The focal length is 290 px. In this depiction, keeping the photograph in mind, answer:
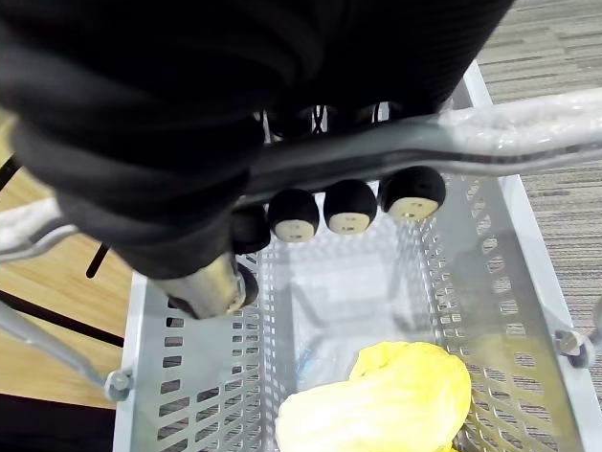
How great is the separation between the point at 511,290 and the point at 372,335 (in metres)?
0.193

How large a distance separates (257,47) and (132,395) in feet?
0.644

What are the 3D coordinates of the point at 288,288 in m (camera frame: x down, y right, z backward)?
(0.080, -0.016, -0.366)

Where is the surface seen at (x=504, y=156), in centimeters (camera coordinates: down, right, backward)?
(-1.7, 5.2, -7.6)

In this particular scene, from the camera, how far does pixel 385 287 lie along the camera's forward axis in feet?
1.120

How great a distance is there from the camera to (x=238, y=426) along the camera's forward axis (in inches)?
10.36

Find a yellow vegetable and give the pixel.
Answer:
(387, 400)

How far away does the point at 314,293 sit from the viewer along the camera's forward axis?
0.357 metres

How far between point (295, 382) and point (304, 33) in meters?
0.343

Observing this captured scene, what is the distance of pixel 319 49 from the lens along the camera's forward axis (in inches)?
2.22

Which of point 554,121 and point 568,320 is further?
point 568,320

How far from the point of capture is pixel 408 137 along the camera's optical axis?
7.7 centimetres

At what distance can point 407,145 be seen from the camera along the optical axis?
78 mm

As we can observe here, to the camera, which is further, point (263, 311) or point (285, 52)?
point (263, 311)

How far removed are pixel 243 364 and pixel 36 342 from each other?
186 millimetres

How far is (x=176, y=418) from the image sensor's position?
0.636 feet

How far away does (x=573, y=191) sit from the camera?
0.579 m

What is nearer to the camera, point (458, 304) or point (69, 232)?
point (69, 232)
